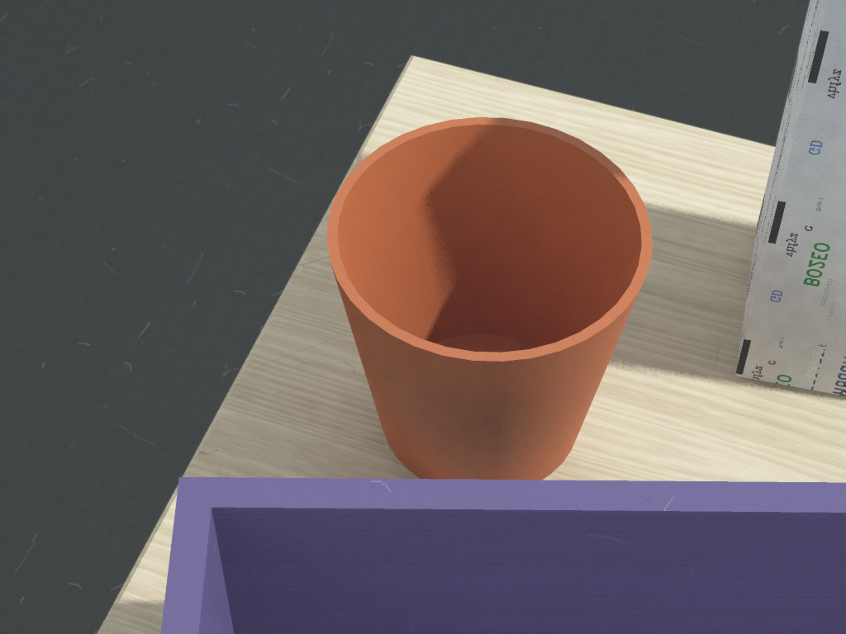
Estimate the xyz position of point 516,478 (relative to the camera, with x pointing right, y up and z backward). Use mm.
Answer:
(28, -49, -506)

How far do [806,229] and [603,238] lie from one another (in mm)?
58

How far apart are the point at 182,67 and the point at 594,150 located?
43.14 inches

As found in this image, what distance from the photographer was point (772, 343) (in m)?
0.525

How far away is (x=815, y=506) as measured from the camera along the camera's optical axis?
424mm

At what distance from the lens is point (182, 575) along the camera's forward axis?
41.1 centimetres

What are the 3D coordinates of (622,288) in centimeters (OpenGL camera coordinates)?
(5.7, 0.8, -48.0)

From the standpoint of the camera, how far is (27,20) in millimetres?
1572

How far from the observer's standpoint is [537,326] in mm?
538

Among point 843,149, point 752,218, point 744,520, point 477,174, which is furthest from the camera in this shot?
point 752,218

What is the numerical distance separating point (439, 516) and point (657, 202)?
0.669 feet

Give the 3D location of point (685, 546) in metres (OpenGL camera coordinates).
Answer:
(0.068, -0.060, -0.436)

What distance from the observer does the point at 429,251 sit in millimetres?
519

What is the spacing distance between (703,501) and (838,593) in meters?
0.059

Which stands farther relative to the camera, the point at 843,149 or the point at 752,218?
the point at 752,218

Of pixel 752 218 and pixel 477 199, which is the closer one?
pixel 477 199

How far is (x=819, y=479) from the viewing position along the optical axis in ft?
1.699

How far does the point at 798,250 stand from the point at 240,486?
0.590 ft

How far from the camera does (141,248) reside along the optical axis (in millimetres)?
1395

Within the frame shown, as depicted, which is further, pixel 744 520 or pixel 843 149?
pixel 843 149

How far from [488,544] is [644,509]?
1.67 inches

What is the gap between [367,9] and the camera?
158.3cm

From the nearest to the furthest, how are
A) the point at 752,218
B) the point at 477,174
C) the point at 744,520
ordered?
1. the point at 744,520
2. the point at 477,174
3. the point at 752,218
